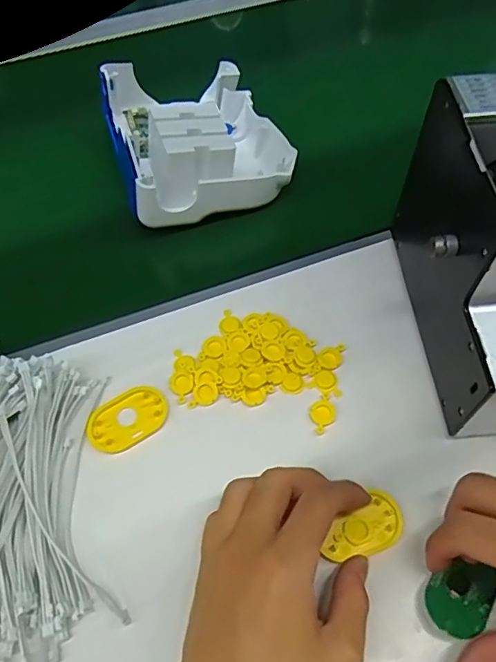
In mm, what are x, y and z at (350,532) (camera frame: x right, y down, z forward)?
(62, 122, 313)

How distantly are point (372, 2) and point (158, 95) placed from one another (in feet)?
1.124

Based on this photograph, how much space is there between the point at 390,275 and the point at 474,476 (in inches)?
6.97

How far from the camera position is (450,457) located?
1.113 ft

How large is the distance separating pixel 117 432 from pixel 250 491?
10.7cm

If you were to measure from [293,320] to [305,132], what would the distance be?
60.3cm

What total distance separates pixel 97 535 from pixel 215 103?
16.52 inches

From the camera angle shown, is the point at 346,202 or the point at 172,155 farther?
the point at 346,202

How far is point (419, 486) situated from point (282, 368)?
119 mm

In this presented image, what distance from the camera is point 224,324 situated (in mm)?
396

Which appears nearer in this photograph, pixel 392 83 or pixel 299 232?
pixel 392 83

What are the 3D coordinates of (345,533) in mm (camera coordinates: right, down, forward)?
(58, 122, 312)

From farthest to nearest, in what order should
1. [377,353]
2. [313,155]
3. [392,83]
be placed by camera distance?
[313,155], [392,83], [377,353]

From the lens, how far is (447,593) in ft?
0.950

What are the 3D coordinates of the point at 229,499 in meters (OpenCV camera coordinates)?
(-0.011, 0.098, 0.301)

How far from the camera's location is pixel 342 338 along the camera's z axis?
0.387 m

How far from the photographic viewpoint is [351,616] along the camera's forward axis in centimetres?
26.3

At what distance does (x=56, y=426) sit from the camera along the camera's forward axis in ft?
1.121

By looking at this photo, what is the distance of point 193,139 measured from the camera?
0.419 metres

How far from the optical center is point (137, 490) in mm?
336

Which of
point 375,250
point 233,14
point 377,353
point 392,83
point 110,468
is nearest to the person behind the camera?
point 110,468

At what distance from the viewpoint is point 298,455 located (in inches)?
13.73

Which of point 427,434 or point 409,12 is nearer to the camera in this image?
point 427,434
